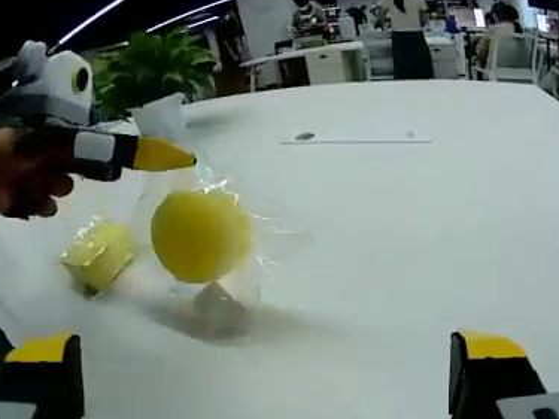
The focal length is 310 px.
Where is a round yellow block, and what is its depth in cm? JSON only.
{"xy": [200, 231], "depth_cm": 24.1}
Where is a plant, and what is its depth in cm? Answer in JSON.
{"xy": [161, 64], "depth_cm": 74.1}
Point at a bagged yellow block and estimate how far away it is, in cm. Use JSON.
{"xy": [102, 251], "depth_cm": 33.4}
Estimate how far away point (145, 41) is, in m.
0.697
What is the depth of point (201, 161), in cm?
63.8
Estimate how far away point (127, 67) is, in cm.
71.1
